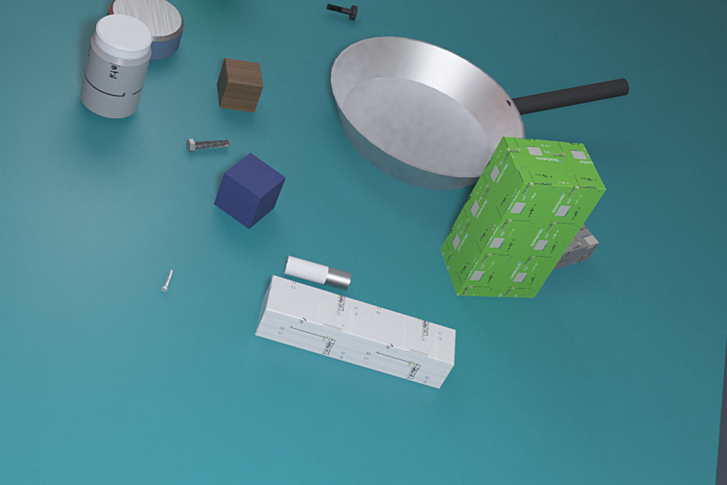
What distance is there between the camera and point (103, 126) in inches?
46.74

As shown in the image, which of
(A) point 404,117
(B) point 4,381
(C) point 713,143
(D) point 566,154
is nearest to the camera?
(B) point 4,381

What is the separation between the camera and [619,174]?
143.1 centimetres

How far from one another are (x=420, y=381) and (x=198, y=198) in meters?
0.294

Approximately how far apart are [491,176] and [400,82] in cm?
31.2

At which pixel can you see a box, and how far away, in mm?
[521, 217], 1113 mm

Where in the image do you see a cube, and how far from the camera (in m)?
(239, 85), 1.247 m

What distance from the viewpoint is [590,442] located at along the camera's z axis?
3.644ft

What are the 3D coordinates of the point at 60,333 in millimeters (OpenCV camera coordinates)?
(-264, 79, 995)

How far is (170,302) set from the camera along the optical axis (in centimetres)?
105.8

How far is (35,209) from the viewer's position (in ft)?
3.546

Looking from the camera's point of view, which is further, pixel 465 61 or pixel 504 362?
pixel 465 61

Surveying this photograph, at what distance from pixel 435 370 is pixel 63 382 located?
0.339 metres

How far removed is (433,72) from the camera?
141.5 cm

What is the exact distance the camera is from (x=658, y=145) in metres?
1.503

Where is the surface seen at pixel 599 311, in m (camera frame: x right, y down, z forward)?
(0.257, 0.075, 1.244)

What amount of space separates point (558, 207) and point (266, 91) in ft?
1.273

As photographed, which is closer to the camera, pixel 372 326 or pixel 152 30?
pixel 372 326

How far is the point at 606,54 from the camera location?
162.0cm
